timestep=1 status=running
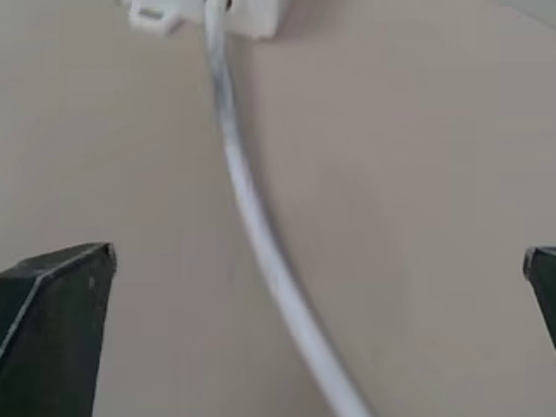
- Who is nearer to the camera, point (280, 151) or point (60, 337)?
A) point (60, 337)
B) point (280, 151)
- A
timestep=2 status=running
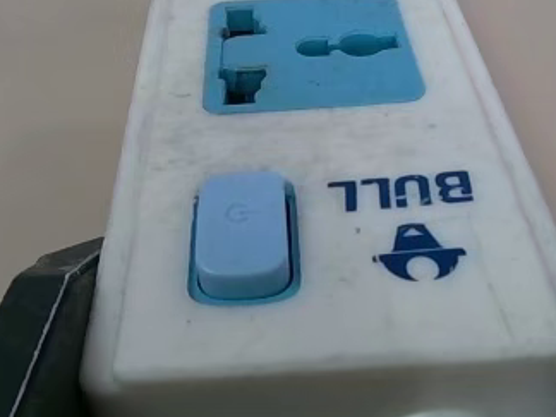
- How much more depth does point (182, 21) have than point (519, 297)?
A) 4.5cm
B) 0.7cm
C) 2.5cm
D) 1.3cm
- A
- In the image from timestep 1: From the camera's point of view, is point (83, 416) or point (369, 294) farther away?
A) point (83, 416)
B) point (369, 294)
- B
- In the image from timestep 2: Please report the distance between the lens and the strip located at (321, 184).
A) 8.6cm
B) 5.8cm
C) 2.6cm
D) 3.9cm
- A
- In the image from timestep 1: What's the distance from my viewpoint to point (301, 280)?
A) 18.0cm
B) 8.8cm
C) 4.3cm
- A
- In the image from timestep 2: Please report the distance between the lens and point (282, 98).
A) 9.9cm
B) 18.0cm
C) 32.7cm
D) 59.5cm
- A
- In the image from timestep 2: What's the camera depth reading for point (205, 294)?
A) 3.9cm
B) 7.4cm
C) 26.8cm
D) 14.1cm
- B
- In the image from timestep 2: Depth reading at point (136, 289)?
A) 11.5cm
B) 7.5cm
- B
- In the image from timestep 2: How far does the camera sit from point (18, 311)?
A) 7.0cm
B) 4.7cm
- A
